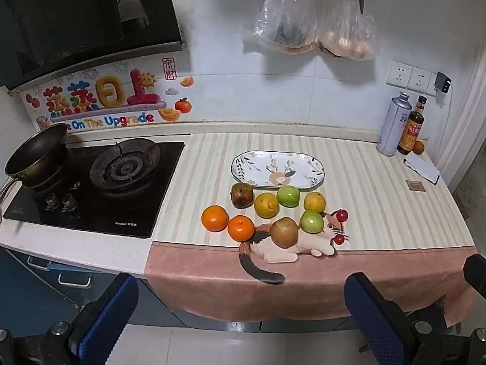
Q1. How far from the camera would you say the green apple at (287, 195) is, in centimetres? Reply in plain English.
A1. The distance from the camera to the green apple at (287, 195) is 63.6 cm.

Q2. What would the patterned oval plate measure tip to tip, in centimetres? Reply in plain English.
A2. The real-world length of the patterned oval plate comes to approximately 28.3 cm.

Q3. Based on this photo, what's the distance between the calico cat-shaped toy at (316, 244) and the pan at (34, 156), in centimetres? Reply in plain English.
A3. From the calico cat-shaped toy at (316, 244) to the pan at (34, 156) it is 109.9 cm.

